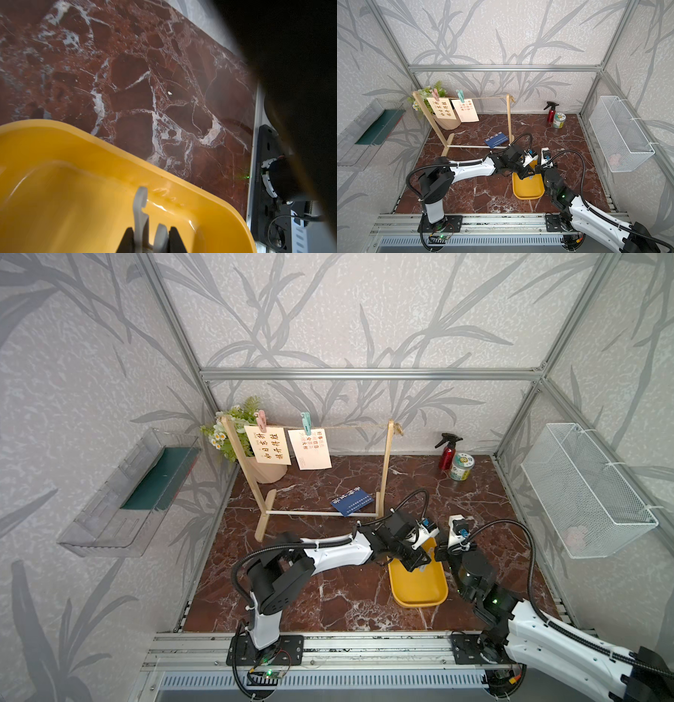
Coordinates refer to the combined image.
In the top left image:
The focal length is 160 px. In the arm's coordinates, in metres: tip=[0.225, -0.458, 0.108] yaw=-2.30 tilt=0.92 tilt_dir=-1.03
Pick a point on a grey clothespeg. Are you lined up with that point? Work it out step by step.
Grey clothespeg: at (138, 216)
Going straight down, the gripper lands at: (151, 234)
Error right in the picture ≈ -0.012 m
Error up in the picture ≈ 0.009 m
Picture right, in the arm's axes = (cos(yaw), sin(yaw)) = (cos(-2.30), sin(-2.30)) = (-0.666, -0.746)
Picture up, in the arm's axes = (-sin(yaw), cos(yaw)) = (0.746, -0.666)
Move = error right × picture right + error up × picture up = -0.012 × (-0.666, -0.746) + 0.009 × (0.746, -0.666) = (0.015, 0.003) m
Goal = tip + move = (0.225, -0.458) + (0.015, 0.003) = (0.240, -0.455) m
Distance to move = √(0.015² + 0.003²) = 0.015 m
Lined up (within 0.02 m)? 0.015 < 0.02, so yes
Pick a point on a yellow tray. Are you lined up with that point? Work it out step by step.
Yellow tray: at (21, 199)
Going straight down, the gripper lands at: (151, 234)
Error right in the picture ≈ -0.095 m
Error up in the picture ≈ 0.022 m
Picture right, in the arm's axes = (cos(yaw), sin(yaw)) = (cos(-2.30), sin(-2.30)) = (-0.666, -0.746)
Picture up, in the arm's axes = (-sin(yaw), cos(yaw)) = (0.746, -0.666)
Move = error right × picture right + error up × picture up = -0.095 × (-0.666, -0.746) + 0.022 × (0.746, -0.666) = (0.080, 0.056) m
Goal = tip + move = (0.225, -0.458) + (0.080, 0.056) = (0.305, -0.402) m
Distance to move = √(0.080² + 0.056²) = 0.098 m
Lined up (within 0.02 m)? 0.098 ≥ 0.02, so no
